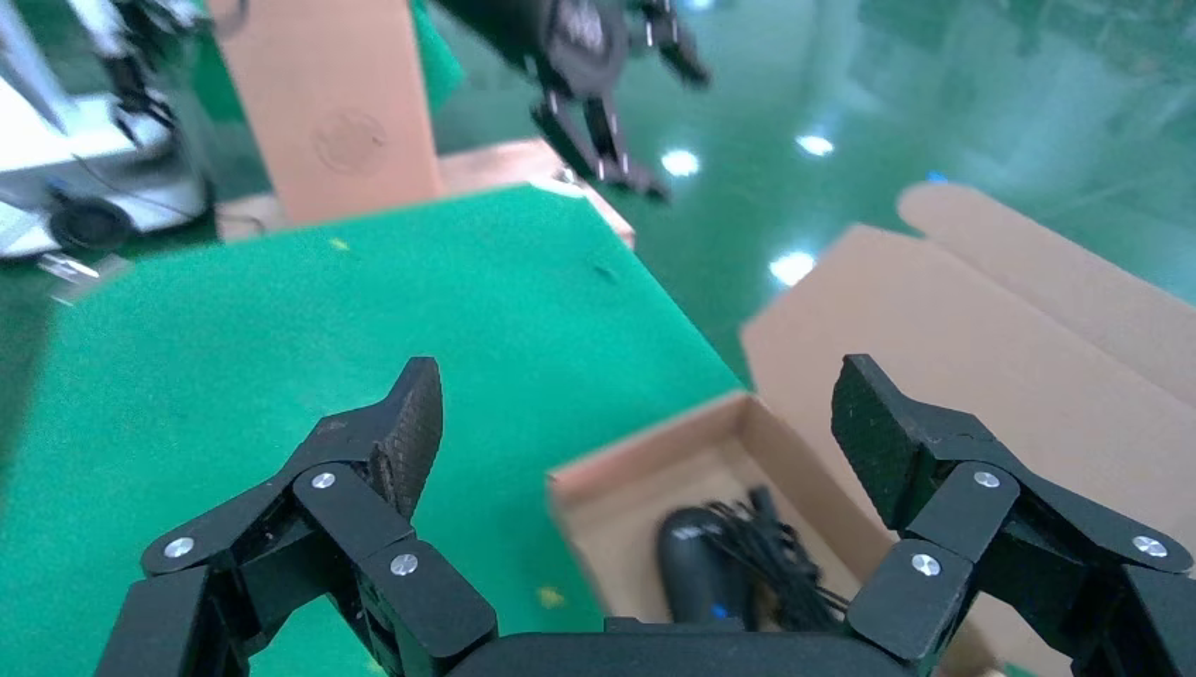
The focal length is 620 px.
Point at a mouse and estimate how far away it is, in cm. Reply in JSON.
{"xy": [701, 564], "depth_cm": 40.4}
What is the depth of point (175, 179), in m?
1.858
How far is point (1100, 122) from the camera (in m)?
2.604
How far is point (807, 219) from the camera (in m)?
2.017
